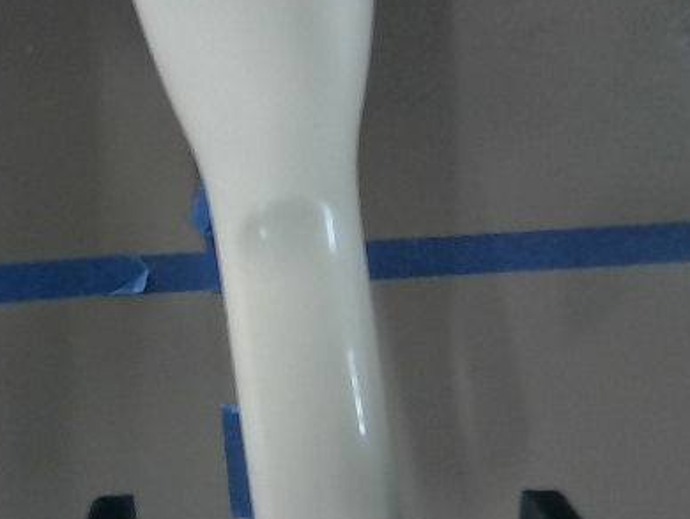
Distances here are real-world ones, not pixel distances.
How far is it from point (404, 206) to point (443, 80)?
0.095ft

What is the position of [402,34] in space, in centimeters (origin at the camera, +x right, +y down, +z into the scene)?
(1.2, -4.7, 17.3)

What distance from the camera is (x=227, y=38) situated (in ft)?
0.37

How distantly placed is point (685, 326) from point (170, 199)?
4.93 inches

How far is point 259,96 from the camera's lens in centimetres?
11.7

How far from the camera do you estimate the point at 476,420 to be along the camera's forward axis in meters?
0.21

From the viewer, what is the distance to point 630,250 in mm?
196

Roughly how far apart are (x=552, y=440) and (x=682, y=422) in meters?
0.03

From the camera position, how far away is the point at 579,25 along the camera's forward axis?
17.6cm

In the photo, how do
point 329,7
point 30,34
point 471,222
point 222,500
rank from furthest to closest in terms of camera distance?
point 222,500, point 471,222, point 30,34, point 329,7

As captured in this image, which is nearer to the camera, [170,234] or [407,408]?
[170,234]

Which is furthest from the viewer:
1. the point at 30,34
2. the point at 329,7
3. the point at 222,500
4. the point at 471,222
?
the point at 222,500

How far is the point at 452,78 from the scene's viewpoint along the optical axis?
0.18 metres

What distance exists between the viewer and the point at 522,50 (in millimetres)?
177

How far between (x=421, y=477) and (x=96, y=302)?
94 millimetres

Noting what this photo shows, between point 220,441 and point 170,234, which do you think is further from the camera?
point 220,441

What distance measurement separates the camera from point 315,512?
0.13 meters

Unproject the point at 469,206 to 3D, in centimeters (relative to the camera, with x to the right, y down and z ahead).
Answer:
(2.8, -1.2, 18.9)

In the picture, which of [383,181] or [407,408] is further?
[407,408]

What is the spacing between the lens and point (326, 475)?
12.5 cm

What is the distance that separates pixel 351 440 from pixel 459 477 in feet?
0.32

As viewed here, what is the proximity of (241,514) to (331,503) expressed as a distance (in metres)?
0.10

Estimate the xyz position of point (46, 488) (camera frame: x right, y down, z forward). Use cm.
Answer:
(-7.7, 5.9, 20.8)
